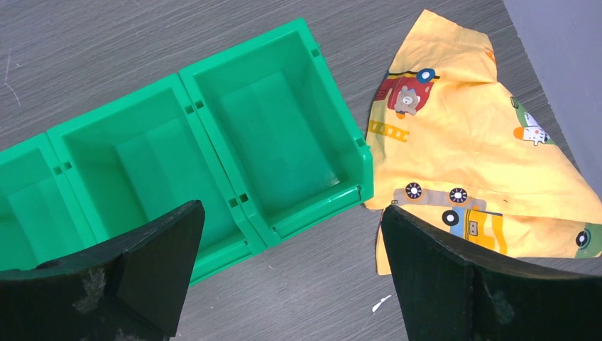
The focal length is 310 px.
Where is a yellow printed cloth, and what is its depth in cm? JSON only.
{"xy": [473, 168], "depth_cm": 31.5}
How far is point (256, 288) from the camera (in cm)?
33.6
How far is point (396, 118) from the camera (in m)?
0.328
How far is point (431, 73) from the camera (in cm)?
31.4
